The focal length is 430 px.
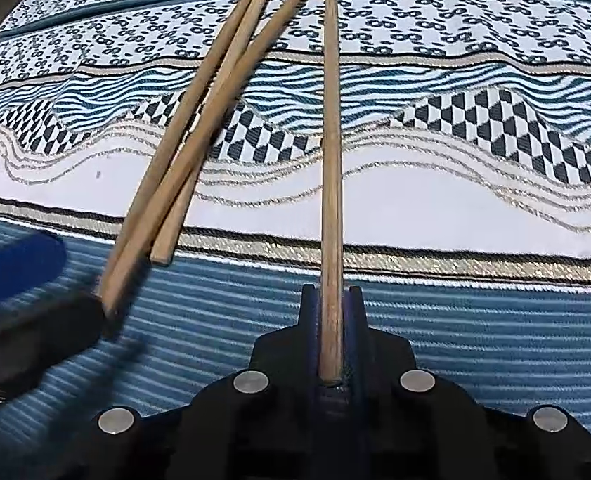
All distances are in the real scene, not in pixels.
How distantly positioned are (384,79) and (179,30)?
13.0 cm

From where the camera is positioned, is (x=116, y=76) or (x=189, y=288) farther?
(x=116, y=76)

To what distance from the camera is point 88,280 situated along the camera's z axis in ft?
0.52

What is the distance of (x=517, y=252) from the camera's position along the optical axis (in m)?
0.13

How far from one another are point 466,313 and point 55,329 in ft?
0.38

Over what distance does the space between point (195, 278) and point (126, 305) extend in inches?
1.16

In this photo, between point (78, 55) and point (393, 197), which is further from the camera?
point (78, 55)

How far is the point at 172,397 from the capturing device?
5.13 inches

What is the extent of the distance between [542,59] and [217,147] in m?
0.15

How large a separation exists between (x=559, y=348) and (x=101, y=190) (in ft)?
0.61

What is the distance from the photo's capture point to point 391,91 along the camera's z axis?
0.17 metres

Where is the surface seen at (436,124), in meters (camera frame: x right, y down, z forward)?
(0.055, -0.044, 0.157)

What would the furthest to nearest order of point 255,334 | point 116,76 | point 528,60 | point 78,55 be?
point 78,55 → point 116,76 → point 528,60 → point 255,334

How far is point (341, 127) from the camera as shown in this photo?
0.544 feet

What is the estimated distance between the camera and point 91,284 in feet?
0.52

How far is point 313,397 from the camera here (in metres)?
0.08

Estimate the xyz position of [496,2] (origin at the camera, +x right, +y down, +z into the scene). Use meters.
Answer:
(0.105, -0.123, 0.185)

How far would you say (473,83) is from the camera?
16.2 cm

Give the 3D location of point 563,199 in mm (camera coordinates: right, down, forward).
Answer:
(94, -12, 130)

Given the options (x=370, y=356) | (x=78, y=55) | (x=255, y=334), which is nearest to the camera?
(x=370, y=356)

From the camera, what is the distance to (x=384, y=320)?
12.8cm

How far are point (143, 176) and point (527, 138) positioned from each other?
0.507 ft
